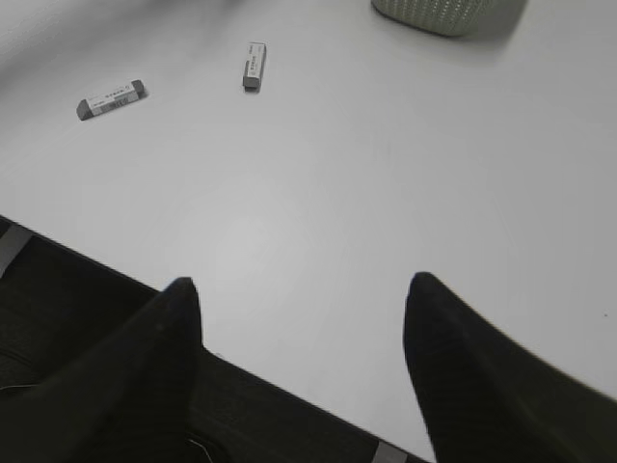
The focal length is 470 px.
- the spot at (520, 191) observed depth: 42.6 cm.
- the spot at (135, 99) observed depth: 45.4 cm.
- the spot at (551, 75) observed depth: 49.1 cm.
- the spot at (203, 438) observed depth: 94.8 cm.
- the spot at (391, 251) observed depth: 39.5 cm.
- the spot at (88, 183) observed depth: 41.4 cm.
